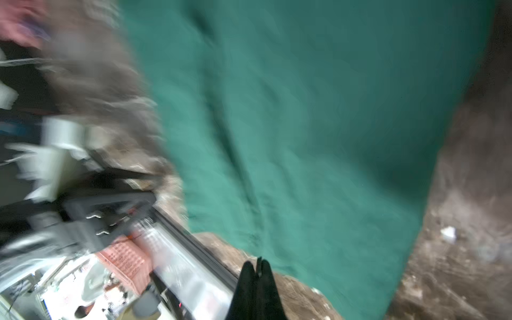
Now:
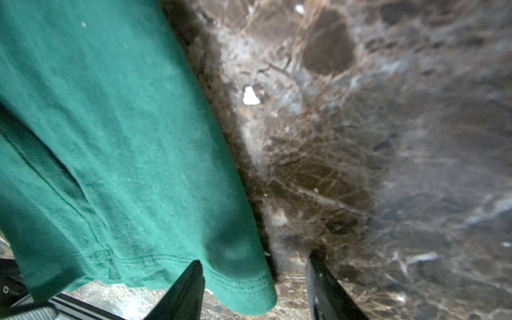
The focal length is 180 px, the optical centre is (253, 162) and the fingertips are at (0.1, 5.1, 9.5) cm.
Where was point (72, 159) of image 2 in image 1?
[266, 188]
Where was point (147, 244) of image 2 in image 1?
[288, 249]
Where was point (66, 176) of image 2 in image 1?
[251, 191]
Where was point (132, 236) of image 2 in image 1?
[281, 241]
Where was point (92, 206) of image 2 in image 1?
[261, 213]
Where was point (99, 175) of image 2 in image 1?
[280, 204]
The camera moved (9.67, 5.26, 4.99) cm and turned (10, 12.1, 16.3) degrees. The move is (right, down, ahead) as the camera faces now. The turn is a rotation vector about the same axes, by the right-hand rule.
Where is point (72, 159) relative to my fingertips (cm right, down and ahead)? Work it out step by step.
Match in image 1: (266, 188)
Lens distortion: small
With the camera's turn undone = (266, 188) rotated by (-10, -12.1, -16.3) degrees = (240, 222)
Shift in x = 240 - 72 = 168 px
Pixels from centre = 240 - 253 = -13 px
Depth = (focal length × move right - pixels from centre × move ahead) / shift = (180 × 9.67 - (-13) × 4.99) / 168 = (1740.6 - (-64.87)) / 168 = 1805.47 / 168 = 10.7 cm
Right of the camera = (x - centre x) × depth / focal length = (72 - 253) × 10.7 / 180 = -10.8 cm
Down from the camera = (y - centre y) × depth / focal length = (159 - 162) × 10.7 / 180 = -0.2 cm
From the fingertips = (right, down, depth) - fingertips = (-10.8, -0.2, 10.7) - (0.1, 5.1, 9.5) = (-10.9, -5.3, 1.2) cm
If I closed now, would that point be between the fingertips? no
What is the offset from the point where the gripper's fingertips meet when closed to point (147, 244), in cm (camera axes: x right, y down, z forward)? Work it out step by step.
Match in image 1: (288, 249)
Lens distortion: small
With the camera's turn undone = (288, 249) rotated by (-10, -12.1, -16.3) degrees = (281, 278)
Shift in x = 281 - 147 = 134 px
Pixels from centre = 281 - 253 = 28 px
Depth = (focal length × move right - pixels from centre × move ahead) / shift = (180 × 9.67 - 28 × 4.99) / 134 = (1740.6 - 139.72) / 134 = 1600.88 / 134 = 11.9 cm
Right of the camera ≈ -7.0 cm
Down from the camera ≈ 5.1 cm
From the fingertips = (right, down, depth) - fingertips = (-7.0, 5.1, 11.9) - (0.1, 5.1, 9.5) = (-7.1, 0.0, 2.4) cm
If I closed now, would that point be between the fingertips? no
